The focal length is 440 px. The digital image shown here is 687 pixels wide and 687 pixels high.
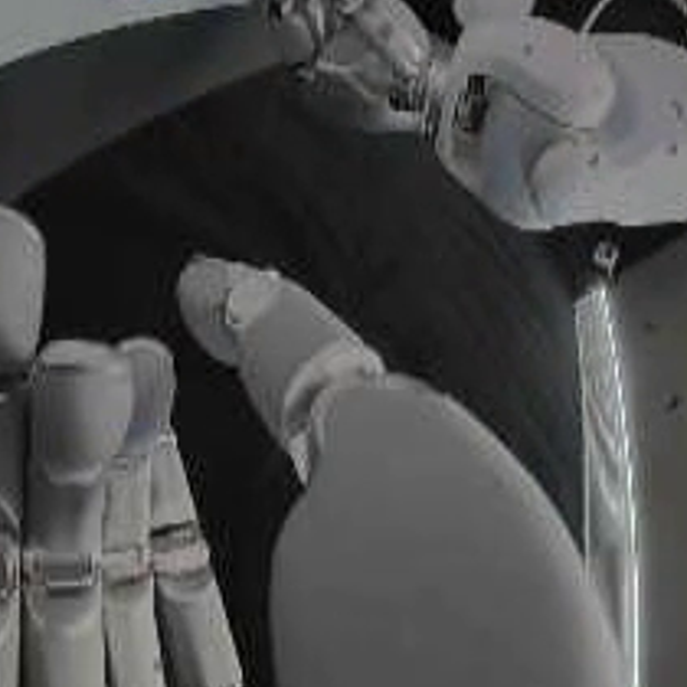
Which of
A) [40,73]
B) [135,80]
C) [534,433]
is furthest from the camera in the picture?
[534,433]

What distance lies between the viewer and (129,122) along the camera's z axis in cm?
29.8

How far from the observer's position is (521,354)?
1.67 metres

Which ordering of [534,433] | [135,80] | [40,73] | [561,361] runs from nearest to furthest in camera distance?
[40,73]
[135,80]
[534,433]
[561,361]

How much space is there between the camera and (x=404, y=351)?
1104mm

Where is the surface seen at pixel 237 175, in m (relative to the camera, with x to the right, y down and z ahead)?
(-0.220, -0.299, 0.933)

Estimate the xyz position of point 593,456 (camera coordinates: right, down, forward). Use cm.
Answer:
(116.7, 36.1, 187.9)

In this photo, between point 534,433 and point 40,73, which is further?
point 534,433

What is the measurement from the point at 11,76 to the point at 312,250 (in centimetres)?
85.5

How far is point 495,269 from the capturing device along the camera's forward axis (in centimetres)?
174.2

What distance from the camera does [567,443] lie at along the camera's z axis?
1789 mm

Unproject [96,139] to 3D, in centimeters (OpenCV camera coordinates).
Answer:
(-16.6, -12.3, 27.2)

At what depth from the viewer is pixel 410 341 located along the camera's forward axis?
3.742ft

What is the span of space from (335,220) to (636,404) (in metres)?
1.64

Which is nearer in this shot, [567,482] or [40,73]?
[40,73]

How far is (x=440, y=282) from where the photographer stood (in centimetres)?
136.3

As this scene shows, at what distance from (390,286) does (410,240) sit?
21.4 centimetres

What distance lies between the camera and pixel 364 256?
113.5 centimetres

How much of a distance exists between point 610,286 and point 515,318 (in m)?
1.26

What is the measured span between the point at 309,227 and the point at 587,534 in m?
1.49

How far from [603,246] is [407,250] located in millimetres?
1874

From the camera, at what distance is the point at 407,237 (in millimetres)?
1320
